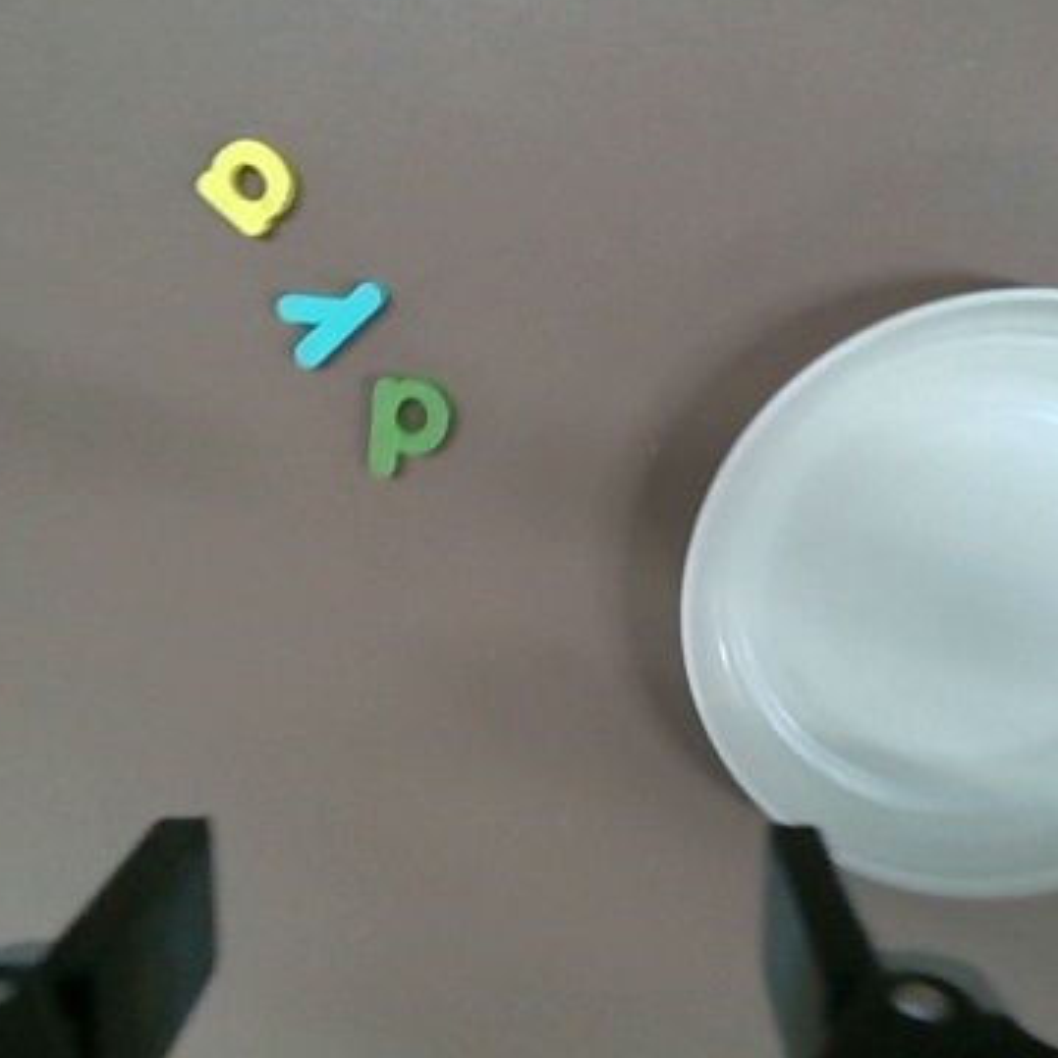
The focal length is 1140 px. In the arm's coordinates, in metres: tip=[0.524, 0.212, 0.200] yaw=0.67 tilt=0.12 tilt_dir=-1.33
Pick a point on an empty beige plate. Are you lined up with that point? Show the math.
Empty beige plate: pixel (1012, 593)
Where the gripper would land: (567, 487)
Offset right in the picture: about 0.145 m
Offset up in the picture: about -0.034 m
Picture right, in the arm's axes = (cos(yaw), sin(yaw)) = (cos(0.67), sin(0.67)) = (0.784, 0.621)
Picture up, in the arm's axes = (-sin(yaw), cos(yaw)) = (-0.621, 0.784)
Move = offset right * picture right + offset up * picture up = 0.145 * (0.784, 0.621) + (-0.034) * (-0.621, 0.784) = (0.135, 0.063) m
Goal = tip + move = (0.524, 0.212) + (0.135, 0.063) = (0.659, 0.275) m
Length of the move = sqrt(0.135^2 + 0.063^2) = 0.149 m
Lined up (within 0.02 m)? 0.149 >= 0.02, so no
